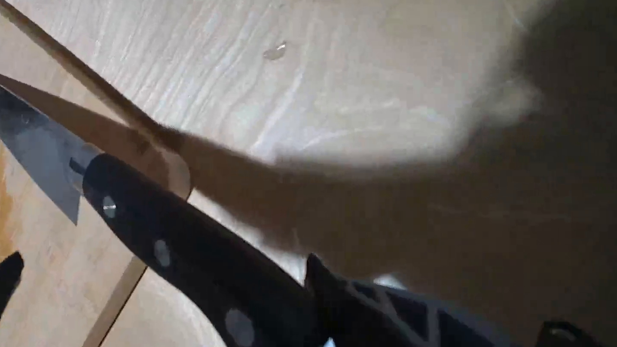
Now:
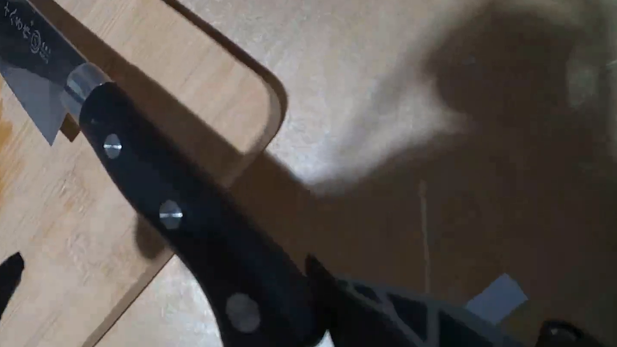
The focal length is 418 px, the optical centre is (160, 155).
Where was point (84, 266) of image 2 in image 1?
[65, 305]
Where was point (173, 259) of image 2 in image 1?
[132, 297]
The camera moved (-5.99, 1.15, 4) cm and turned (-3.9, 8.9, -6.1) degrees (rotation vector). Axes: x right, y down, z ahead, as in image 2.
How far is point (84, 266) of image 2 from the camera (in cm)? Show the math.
Same point in image 1: (65, 305)
Lens distortion: small
Without the rotation = (65, 305) rotated by (3.9, -8.9, 6.1) degrees = (-18, 266)
Shift in x = -18 - 84 = -102 px
Pixels from centre = -18 - 160 = -178 px
Depth = (focal length * move right - pixels from centre * move ahead) / shift = (418 * (-5.99) - (-178) * 4) / (-102) = (-2503.82 - (-712)) / (-102) = -1791.82 / (-102) = 17.6 cm
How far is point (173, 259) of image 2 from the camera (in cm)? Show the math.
Same point in image 1: (132, 297)
Lens distortion: small
Without the rotation = (132, 297) rotated by (3.9, -8.9, 6.1) degrees = (53, 262)
Shift in x = 53 - 173 = -120 px
Pixels from centre = 53 - 160 = -107 px
Depth = (focal length * move right - pixels from centre * move ahead) / shift = (418 * (-5.99) - (-107) * 4) / (-120) = (-2503.82 - (-428)) / (-120) = -2075.82 / (-120) = 17.3 cm
